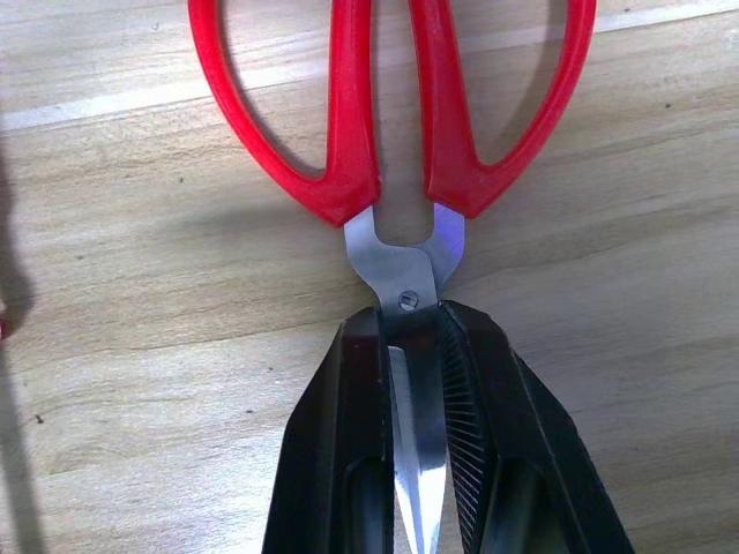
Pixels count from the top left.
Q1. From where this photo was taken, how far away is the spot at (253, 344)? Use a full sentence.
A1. The spot at (253, 344) appears at a camera distance of 0.110m.

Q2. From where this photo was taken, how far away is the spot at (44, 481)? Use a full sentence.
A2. The spot at (44, 481) appears at a camera distance of 0.109m.

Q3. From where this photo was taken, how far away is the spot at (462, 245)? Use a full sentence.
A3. The spot at (462, 245) appears at a camera distance of 0.101m.

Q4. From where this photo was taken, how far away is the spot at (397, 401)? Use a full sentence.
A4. The spot at (397, 401) appears at a camera distance of 0.097m.

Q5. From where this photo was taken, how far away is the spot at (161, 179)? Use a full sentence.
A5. The spot at (161, 179) appears at a camera distance of 0.108m.

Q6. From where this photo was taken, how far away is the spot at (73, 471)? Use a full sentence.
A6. The spot at (73, 471) appears at a camera distance of 0.109m.

